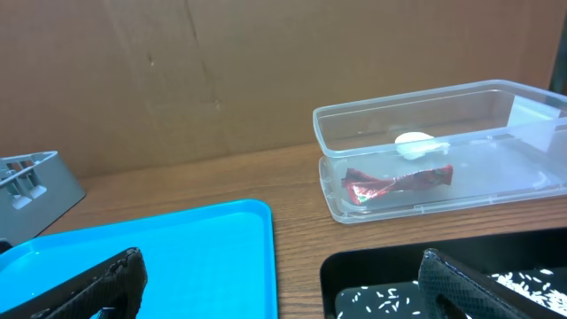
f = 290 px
the black tray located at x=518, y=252 sideways correction (m; positive means left) = -0.221
tool tip to the red wrapper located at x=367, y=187 along axis (m) = 0.242
end effector lateral offset to the red wrapper (m; use signs: + is left) = -0.107
